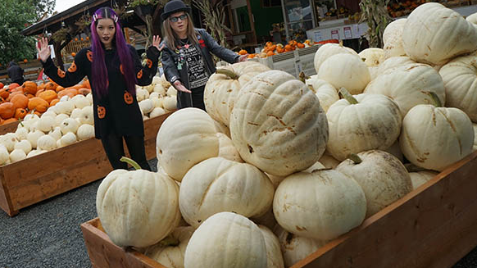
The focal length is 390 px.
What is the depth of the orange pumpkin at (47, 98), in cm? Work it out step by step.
Edge pixels: (40, 92), (54, 104)
True span ≈ 28.9 cm
Apparent span = sqrt((54 - 40)^2 + (104 - 92)^2) = 18 px
Depth = focal length * true span / apparent span = 390 * 28.9 / 18 = 626.2 cm
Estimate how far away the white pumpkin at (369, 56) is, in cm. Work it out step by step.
Edge pixels: (358, 55), (384, 55)
True span ≈ 16.9 cm
Apparent span = 384 - 358 = 26 px
Depth = focal length * true span / apparent span = 390 * 16.9 / 26 = 253.5 cm
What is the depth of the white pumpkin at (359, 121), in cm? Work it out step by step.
Edge pixels: (326, 117), (402, 117)
True span ≈ 31.1 cm
Apparent span = 402 - 326 = 76 px
Depth = focal length * true span / apparent span = 390 * 31.1 / 76 = 159.6 cm
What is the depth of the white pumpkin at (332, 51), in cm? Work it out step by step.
Edge pixels: (314, 68), (354, 51)
True span ≈ 27.8 cm
Apparent span = sqrt((354 - 314)^2 + (68 - 51)^2) = 43 px
Depth = focal length * true span / apparent span = 390 * 27.8 / 43 = 252.1 cm
